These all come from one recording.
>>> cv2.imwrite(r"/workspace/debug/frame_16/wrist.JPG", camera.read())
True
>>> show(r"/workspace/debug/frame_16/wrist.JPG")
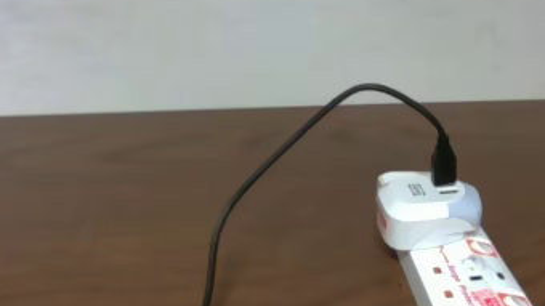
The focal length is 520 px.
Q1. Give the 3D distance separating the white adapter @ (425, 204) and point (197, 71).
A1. 346mm

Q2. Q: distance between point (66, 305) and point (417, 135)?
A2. 365mm

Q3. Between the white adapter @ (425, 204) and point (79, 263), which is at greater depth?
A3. point (79, 263)

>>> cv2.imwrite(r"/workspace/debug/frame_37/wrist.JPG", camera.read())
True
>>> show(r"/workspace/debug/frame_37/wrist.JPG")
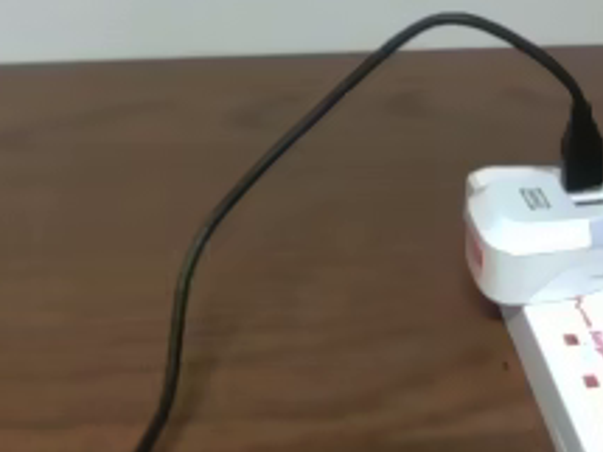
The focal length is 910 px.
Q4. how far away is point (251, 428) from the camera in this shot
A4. 333mm

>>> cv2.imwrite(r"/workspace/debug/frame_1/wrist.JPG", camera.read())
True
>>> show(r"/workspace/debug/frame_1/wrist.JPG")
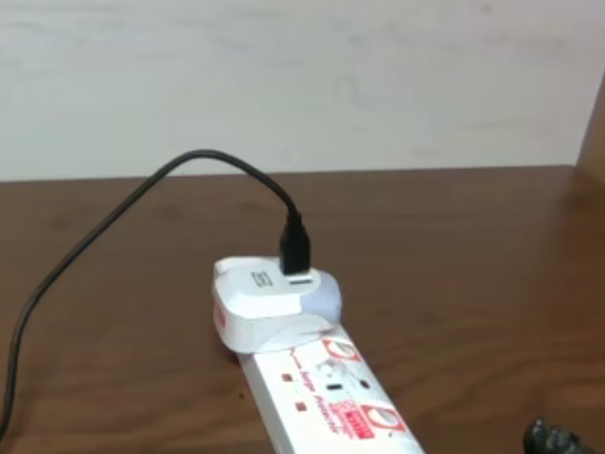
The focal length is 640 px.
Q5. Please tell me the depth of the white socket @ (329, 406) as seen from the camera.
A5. 317mm

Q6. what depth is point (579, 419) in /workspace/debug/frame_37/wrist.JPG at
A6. 292mm

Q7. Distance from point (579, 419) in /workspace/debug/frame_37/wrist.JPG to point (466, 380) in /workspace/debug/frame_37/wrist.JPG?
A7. 61mm

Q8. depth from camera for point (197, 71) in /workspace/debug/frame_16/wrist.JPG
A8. 600mm

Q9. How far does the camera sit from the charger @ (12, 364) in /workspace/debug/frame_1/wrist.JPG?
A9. 337mm

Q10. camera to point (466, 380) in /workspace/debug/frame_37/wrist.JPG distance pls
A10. 347mm

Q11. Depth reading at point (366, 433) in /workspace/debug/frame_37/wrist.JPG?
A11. 328mm

